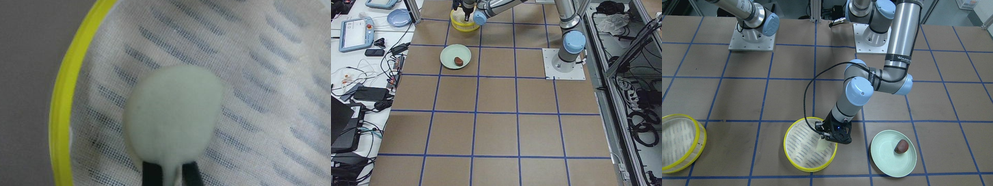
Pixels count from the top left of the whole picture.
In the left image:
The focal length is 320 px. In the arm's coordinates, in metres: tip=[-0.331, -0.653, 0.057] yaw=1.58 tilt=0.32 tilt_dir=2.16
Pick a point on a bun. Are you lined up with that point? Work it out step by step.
Bun: at (175, 113)
Going straight down, the gripper lands at: (169, 180)
Gap right in the image ≈ 0.003 m
Gap up in the image ≈ 0.034 m
Image right, in the arm's axes = (cos(yaw), sin(yaw)) = (cos(1.58), sin(1.58)) = (-0.009, 1.000)
Image up, in the arm's axes = (-sin(yaw), cos(yaw)) = (-1.000, -0.009)
Move = gap right × image right + gap up × image up = 0.003 × (-0.009, 1.000) + 0.034 × (-1.000, -0.009) = (-0.034, 0.003) m
New position = tip + move = (-0.331, -0.653) + (-0.034, 0.003) = (-0.365, -0.650) m
Distance to move = √((-0.034)² + 0.003²) = 0.034 m
Lined up (within 0.02 m)? 0.034 ≥ 0.02, so no
